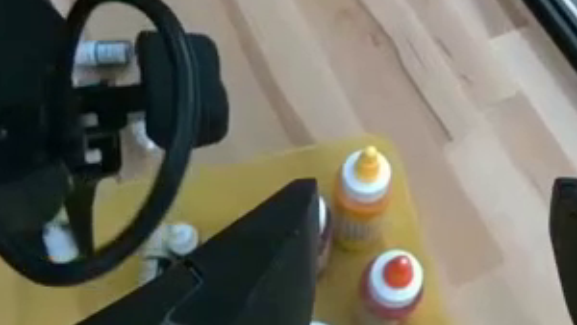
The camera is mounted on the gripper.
depth check: the point at [210, 20] vs the point at [279, 291], which is farther
Answer: The point at [210, 20]
how far apart the point at [168, 320] and the point at [279, 291]
Answer: 2 cm
I'd like the distance from the camera to the point at [493, 110].
Answer: 47 cm
How far is the point at [104, 320] from where the picture was taken?
Answer: 7 cm
How far is the point at [25, 125] from where the picture was taken?
Answer: 24 cm
Find the distance between the point at [210, 20] and the point at [493, 110].
Answer: 24 cm
